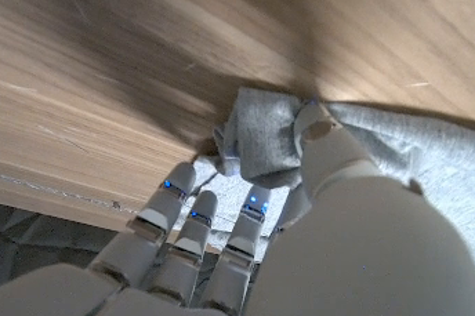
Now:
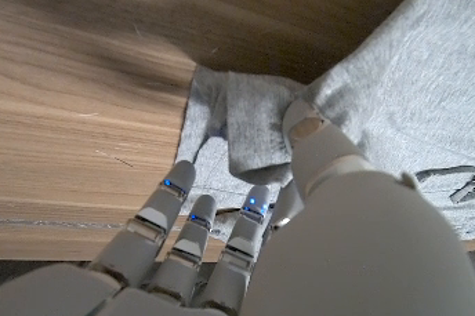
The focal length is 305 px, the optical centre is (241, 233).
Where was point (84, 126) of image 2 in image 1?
[20, 98]
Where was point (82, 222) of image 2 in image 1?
[33, 184]
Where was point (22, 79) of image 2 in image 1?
out of view
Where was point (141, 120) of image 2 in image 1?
[94, 112]
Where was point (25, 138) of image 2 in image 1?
out of view
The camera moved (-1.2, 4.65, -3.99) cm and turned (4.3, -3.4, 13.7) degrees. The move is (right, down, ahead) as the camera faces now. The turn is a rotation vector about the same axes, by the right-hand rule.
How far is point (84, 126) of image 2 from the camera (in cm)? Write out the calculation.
Match in image 1: (20, 98)
Lens distortion: small, but non-square pixels can throw off triangulation
Estimated depth ≈ 22.9 cm
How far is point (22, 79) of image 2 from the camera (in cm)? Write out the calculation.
Match in image 1: out of view, so can't triangulate
Estimated depth ≈ 18.4 cm
